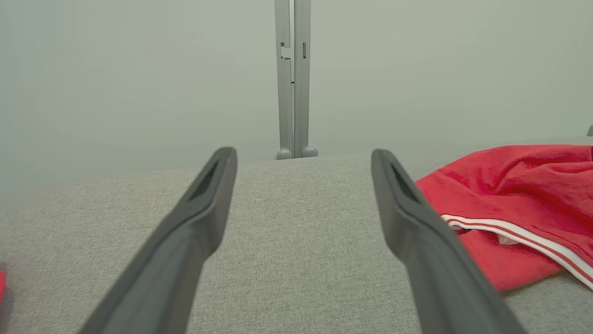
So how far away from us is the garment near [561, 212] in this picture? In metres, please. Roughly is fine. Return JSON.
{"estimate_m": 0.30}
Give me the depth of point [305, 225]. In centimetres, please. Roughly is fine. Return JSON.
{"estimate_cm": 35}
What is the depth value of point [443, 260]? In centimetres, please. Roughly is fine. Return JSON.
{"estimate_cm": 7}
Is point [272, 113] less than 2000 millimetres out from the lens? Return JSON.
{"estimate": true}
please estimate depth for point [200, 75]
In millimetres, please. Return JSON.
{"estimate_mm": 712}
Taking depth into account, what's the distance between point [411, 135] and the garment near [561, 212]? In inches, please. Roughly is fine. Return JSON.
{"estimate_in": 24}
